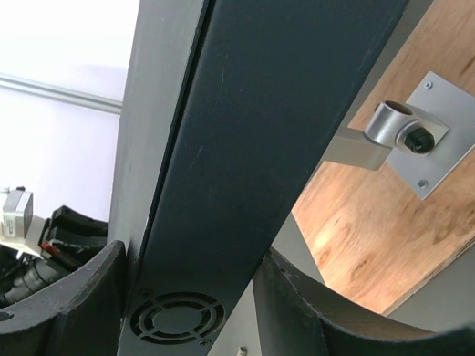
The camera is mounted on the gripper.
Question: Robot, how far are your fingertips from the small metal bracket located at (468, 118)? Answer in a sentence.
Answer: Measured at the fingertips, my distance to the small metal bracket located at (468, 118) is 325 millimetres.

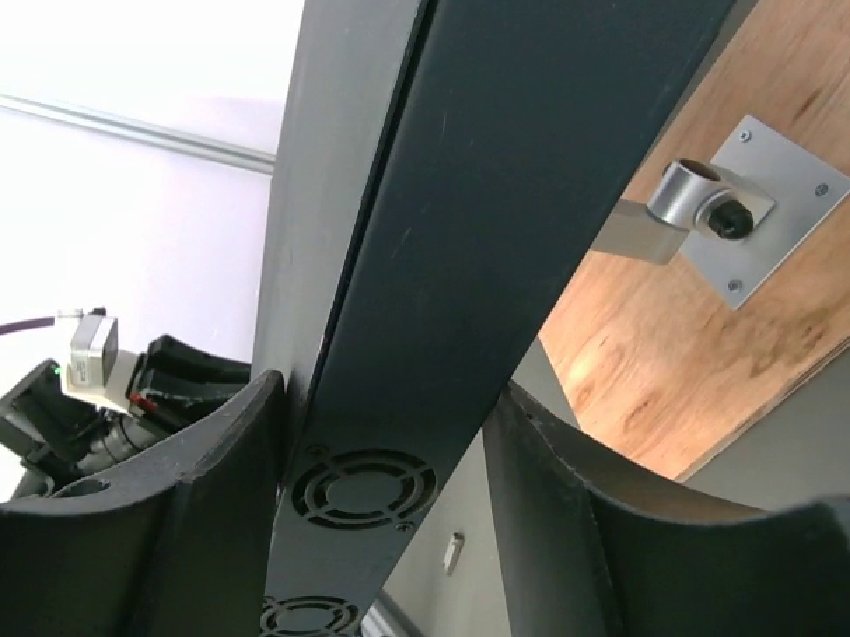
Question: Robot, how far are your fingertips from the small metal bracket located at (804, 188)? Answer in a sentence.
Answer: Measured at the fingertips, my distance to the small metal bracket located at (804, 188) is 325 millimetres.

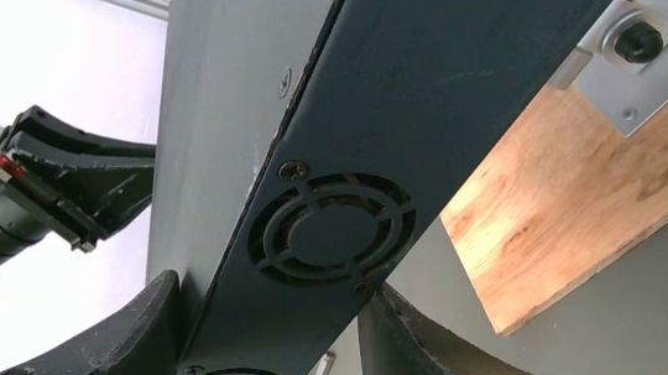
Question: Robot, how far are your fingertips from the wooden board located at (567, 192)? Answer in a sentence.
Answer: Measured at the fingertips, my distance to the wooden board located at (567, 192) is 312 millimetres.

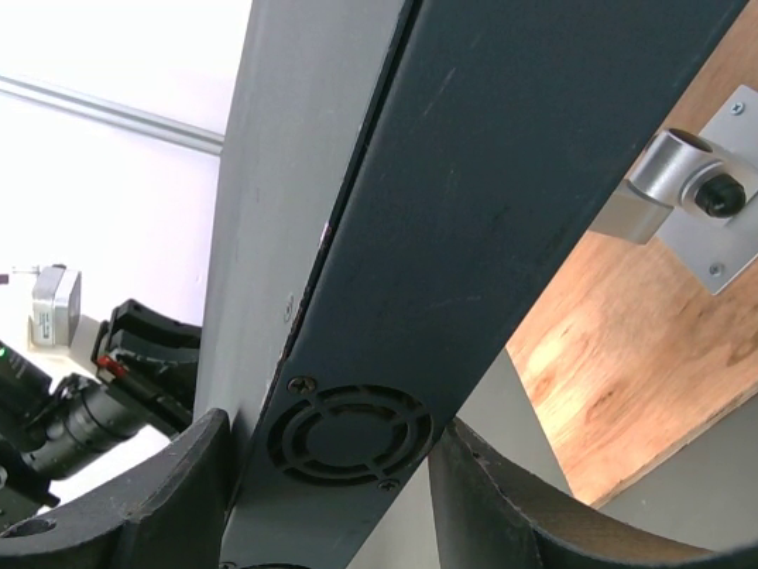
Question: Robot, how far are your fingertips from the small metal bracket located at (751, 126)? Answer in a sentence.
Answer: Measured at the fingertips, my distance to the small metal bracket located at (751, 126) is 354 millimetres.

